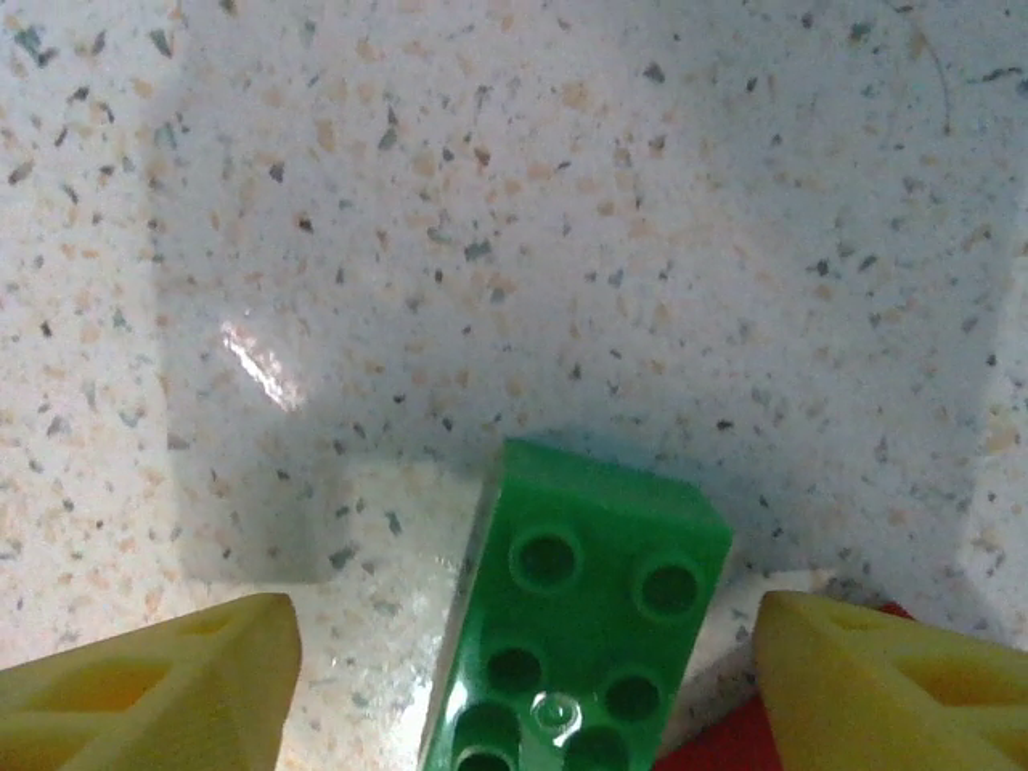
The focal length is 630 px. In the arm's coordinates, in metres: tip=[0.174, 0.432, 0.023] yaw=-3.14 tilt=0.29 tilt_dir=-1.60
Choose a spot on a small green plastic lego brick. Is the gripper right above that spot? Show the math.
Small green plastic lego brick: at (579, 643)
Spot straight below the gripper: (525, 625)
Gap right in the image ≈ 0.007 m
Gap up in the image ≈ 0.002 m
Image right, in the arm's axes = (cos(yaw), sin(yaw)) = (cos(-3.14), sin(-3.14)) = (-1.000, -0.002)
Image up, in the arm's axes = (-sin(yaw), cos(yaw)) = (0.002, -1.000)
Move = gap right × image right + gap up × image up = 0.007 × (-1.000, -0.002) + 0.002 × (0.002, -1.000) = (-0.007, -0.002) m
Target = tip + move = (0.174, 0.432) + (-0.007, -0.002) = (0.167, 0.430) m
Length of the move = √((-0.007)² + (-0.002)²) = 0.007 m
Lined up (within 0.02 m)? 0.007 < 0.02, so yes
